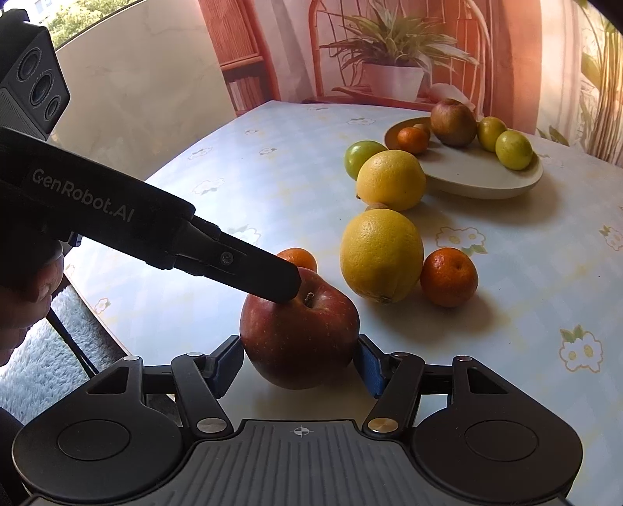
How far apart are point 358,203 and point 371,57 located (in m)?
0.471

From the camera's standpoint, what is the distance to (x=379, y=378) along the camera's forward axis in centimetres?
9.4

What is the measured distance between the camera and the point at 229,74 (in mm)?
702

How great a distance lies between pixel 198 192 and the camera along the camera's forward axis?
358 mm

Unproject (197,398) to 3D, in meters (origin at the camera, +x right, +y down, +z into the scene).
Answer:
(-0.026, 0.033, 0.068)

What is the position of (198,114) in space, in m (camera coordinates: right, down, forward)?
(-0.375, -0.590, 0.929)

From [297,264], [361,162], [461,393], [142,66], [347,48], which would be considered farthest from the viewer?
[142,66]

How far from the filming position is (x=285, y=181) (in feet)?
1.071

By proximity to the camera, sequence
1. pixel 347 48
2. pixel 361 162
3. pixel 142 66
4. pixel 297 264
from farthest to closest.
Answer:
1. pixel 142 66
2. pixel 347 48
3. pixel 361 162
4. pixel 297 264

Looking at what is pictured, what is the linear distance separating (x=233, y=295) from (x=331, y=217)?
0.373 ft

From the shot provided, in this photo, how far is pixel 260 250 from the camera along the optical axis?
0.112 meters

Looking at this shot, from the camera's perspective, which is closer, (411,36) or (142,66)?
(411,36)

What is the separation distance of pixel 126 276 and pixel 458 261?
30.5 centimetres

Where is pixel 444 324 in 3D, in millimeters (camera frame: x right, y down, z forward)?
(94, 34, 170)

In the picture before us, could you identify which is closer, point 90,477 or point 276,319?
point 90,477

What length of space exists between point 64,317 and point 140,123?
893 millimetres

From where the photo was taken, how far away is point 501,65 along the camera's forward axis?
0.350m

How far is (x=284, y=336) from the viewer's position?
116 millimetres

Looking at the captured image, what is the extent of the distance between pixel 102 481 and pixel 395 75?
69.7 cm

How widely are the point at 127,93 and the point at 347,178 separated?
3.137 feet

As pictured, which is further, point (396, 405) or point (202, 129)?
point (202, 129)

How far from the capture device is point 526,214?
215 millimetres

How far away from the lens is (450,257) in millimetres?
164
